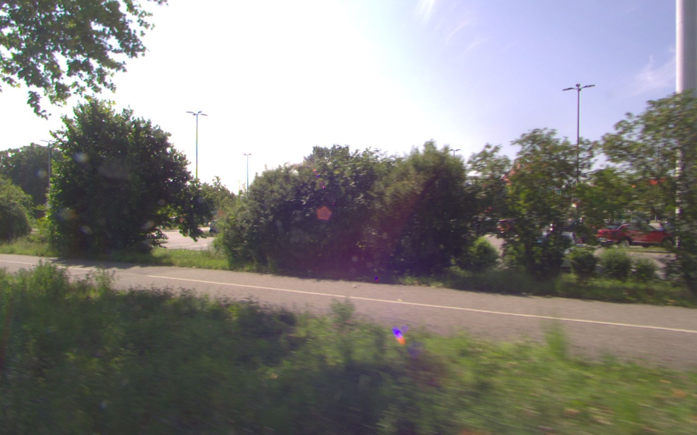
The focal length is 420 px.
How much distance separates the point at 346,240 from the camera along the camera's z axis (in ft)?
38.4

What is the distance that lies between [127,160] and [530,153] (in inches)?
593

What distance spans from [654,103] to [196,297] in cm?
982

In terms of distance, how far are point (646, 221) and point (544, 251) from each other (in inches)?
81.5

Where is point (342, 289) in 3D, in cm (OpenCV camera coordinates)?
(-12, 148, 898)

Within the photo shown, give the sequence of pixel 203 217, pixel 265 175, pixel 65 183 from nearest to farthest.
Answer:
pixel 265 175, pixel 65 183, pixel 203 217

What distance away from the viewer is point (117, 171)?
17314mm

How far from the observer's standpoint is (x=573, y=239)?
999 cm

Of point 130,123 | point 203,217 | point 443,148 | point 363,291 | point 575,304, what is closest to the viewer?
point 575,304

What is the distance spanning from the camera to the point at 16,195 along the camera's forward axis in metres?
25.5

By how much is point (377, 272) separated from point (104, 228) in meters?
12.7

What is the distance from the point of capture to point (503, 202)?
30.0 feet

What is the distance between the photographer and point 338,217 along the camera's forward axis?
11806mm

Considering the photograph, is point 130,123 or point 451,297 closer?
point 451,297

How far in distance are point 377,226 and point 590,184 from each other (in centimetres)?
534

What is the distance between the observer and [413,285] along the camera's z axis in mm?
9438

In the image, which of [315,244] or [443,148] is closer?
[443,148]

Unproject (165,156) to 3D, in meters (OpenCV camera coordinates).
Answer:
(-7.88, -2.50, 17.99)

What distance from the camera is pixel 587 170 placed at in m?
9.37

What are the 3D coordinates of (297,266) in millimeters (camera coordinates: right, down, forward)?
(-1466, 1349, 11998)

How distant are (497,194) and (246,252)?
728 centimetres

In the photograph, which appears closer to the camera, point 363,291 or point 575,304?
point 575,304

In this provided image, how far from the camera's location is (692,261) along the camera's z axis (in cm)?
809
